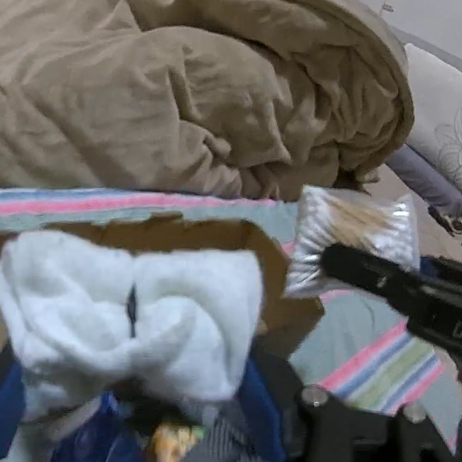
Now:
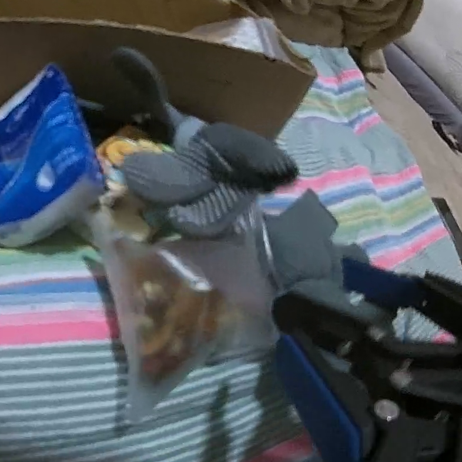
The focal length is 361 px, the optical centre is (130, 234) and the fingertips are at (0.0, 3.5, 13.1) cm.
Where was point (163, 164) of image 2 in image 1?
[198, 457]
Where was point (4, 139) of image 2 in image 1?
[77, 459]
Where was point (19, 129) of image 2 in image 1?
[90, 456]
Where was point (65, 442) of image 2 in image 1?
out of view
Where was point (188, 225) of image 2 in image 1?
out of view
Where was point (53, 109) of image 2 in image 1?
[117, 450]
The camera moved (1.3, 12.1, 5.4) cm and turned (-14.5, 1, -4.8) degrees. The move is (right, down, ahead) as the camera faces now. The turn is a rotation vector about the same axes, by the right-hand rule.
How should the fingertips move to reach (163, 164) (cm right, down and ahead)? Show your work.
Match in image 1: (198, 457)
Lens distortion: too large to triangulate
Depth by eye ≈ 15.3 cm
Right of the camera = (x - centre x) · depth / focal length = (163 - 130) · 15.3 / 361 = 1.4 cm
Down from the camera = (y - centre y) · depth / focal length = (164 - 234) · 15.3 / 361 = -3.0 cm
From the fingertips = (right, down, depth) - fingertips = (1.4, -3.0, 15.3) - (0.0, 3.5, 13.1) = (1.4, -6.5, 2.2) cm
Between the fingers? no
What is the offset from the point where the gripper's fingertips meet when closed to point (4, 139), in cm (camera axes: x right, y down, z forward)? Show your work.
Match in image 1: (77, 459)
Lens distortion: too large to triangulate
Depth by eye ≈ 15.0 cm
Right of the camera ≈ -5.6 cm
Down from the camera ≈ -4.2 cm
From the fingertips = (right, down, depth) - fingertips = (-5.6, -4.2, 15.0) - (0.0, 3.5, 13.1) = (-5.6, -7.7, 1.9) cm
Between the fingers? no
